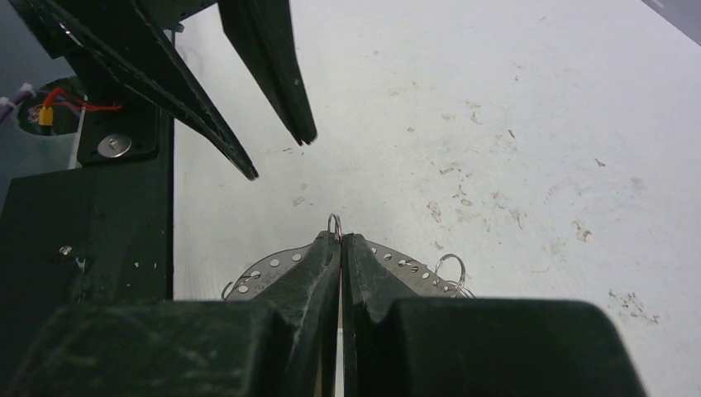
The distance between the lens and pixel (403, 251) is 30 centimetres.
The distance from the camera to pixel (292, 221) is 31 centimetres.
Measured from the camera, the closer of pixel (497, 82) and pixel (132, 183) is pixel (132, 183).
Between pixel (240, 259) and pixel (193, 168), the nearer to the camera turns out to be pixel (240, 259).
